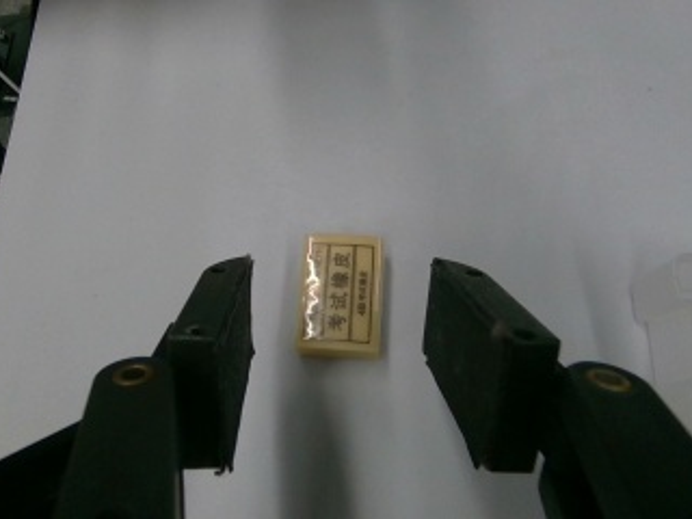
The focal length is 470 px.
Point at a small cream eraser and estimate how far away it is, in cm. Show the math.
Pixel: (340, 308)
Opposite edges: (339, 354), (345, 236)
Apparent size = √((345 - 339)² + (354 - 236)²) = 118 px
Physical size ≈ 3.3 cm
Depth = focal length · physical size / apparent size = 470 · 3.3 / 118 = 13.1 cm
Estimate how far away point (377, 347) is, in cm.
12.1
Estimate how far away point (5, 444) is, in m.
0.14
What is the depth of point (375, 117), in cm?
16.2
